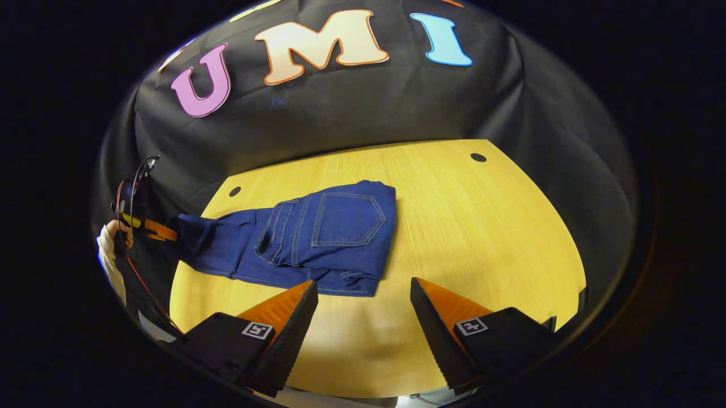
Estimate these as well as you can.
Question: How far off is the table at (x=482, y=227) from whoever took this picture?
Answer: It's about 0.319 meters away.

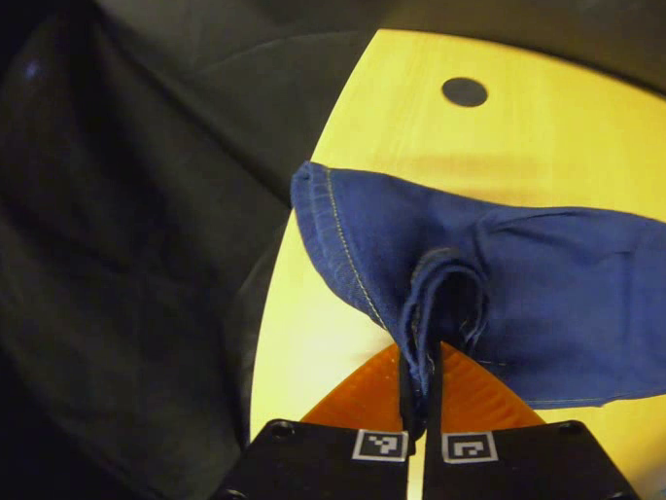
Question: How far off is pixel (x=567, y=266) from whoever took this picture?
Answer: It's about 0.158 meters away.

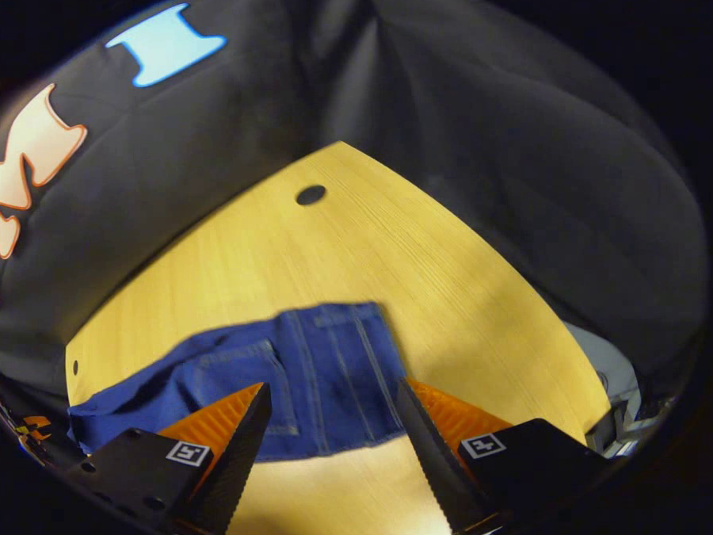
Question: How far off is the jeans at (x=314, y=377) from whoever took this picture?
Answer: It's about 0.209 meters away.

